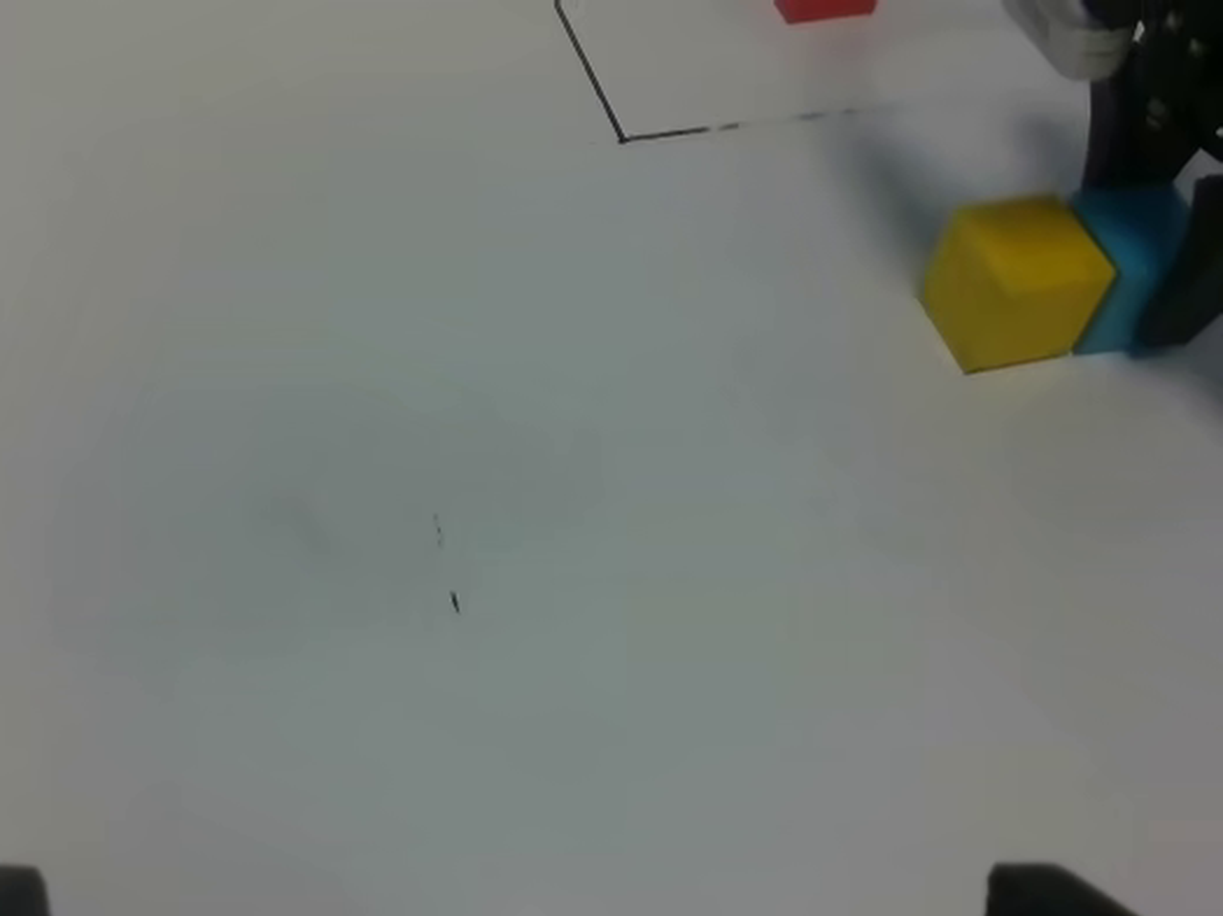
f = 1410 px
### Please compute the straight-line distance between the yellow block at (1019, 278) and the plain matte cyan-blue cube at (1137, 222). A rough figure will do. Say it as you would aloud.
five centimetres

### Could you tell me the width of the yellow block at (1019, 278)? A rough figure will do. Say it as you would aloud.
six centimetres

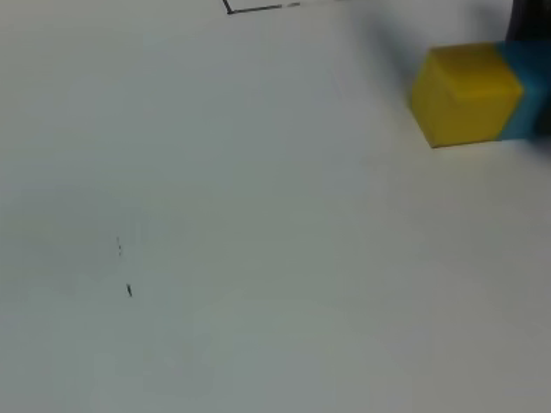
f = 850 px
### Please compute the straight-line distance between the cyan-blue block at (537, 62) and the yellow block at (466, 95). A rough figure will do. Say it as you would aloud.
five centimetres

